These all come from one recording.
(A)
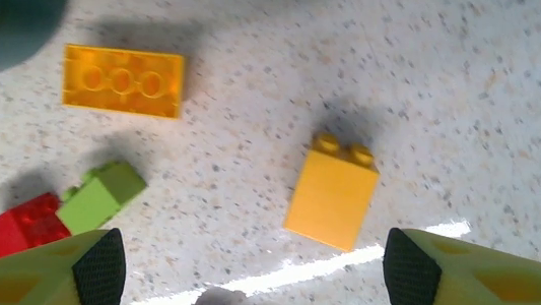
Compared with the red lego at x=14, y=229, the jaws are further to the right in the image.
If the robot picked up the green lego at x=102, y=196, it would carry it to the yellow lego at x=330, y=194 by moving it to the right in the frame.
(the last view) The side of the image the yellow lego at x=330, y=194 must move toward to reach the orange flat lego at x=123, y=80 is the left.
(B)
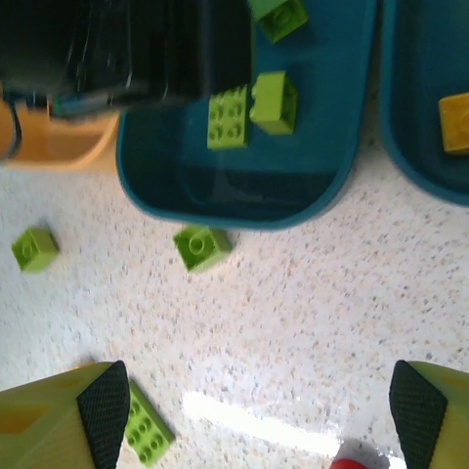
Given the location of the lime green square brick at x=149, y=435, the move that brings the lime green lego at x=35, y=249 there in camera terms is 12.3 centimeters right, 14.7 centimeters down and 5.5 centimeters back.
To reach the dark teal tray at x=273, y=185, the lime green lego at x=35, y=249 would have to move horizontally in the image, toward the right.
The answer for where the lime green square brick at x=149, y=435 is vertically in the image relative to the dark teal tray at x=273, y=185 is down.
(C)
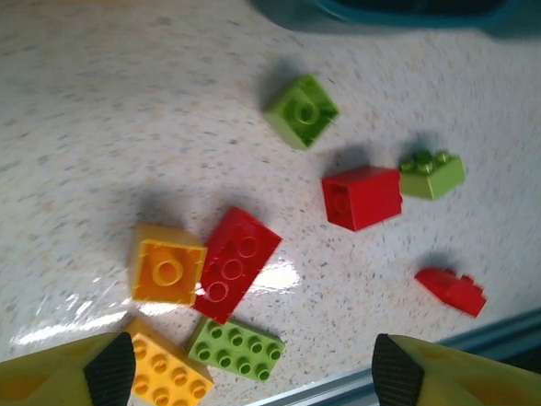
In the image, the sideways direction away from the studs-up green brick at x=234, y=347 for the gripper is right.
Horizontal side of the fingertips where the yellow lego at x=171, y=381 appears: left
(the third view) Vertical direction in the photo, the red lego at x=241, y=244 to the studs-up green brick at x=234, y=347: down.
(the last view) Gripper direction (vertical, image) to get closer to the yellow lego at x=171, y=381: down.
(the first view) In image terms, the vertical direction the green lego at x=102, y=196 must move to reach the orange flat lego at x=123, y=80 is up.
